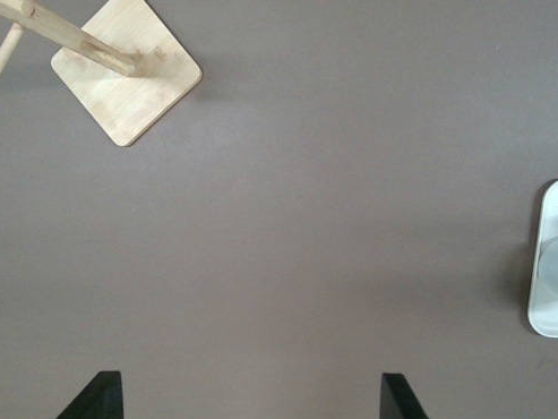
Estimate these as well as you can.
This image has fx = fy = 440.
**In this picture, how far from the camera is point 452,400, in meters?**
~0.625 m

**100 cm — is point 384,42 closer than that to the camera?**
Yes

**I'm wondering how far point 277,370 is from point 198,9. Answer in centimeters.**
~52.8 cm

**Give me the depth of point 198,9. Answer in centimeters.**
~61.5 cm

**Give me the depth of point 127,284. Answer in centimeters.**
~65.6 cm

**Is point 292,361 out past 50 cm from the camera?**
Yes

